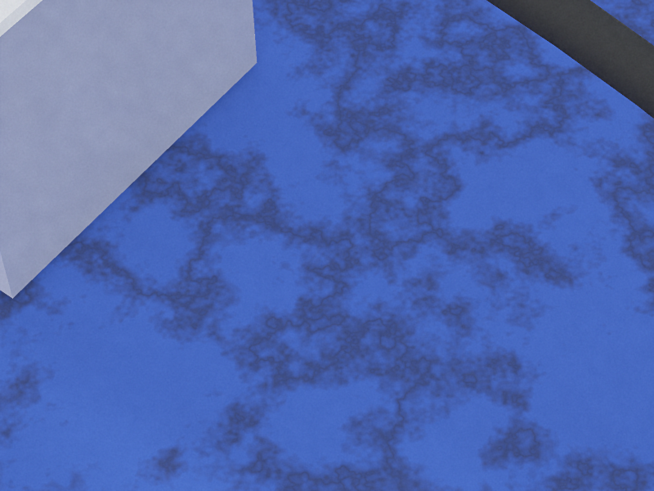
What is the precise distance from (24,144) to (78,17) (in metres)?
0.04

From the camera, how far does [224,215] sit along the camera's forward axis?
0.59m

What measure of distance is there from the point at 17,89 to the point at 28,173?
3.4cm

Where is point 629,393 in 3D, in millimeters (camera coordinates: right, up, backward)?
(90, -44, -550)

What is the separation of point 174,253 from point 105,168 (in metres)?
0.03

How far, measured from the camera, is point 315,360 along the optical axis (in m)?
0.56

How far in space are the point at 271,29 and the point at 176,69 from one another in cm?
6.5

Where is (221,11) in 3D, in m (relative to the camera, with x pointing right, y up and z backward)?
(-0.034, 0.075, -0.593)

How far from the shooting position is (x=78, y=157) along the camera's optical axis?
1.850 ft

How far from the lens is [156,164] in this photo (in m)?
0.61

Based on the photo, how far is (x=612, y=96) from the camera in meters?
0.62

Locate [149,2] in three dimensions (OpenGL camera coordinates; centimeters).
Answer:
(-5.3, 7.2, -55.4)

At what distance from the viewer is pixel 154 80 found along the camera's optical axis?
1.900 feet

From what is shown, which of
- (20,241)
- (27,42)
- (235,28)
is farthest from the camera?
(235,28)

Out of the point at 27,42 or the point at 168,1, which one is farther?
the point at 168,1

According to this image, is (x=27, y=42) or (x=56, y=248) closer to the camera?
(x=27, y=42)

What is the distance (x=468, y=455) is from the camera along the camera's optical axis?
1.765ft

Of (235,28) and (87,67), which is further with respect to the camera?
(235,28)

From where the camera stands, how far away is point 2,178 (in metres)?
0.54

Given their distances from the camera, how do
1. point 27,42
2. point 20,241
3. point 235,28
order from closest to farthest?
point 27,42 → point 20,241 → point 235,28

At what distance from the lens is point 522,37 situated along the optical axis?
637 mm

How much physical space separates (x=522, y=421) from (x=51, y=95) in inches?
6.57

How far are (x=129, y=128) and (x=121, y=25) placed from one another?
4.3 centimetres
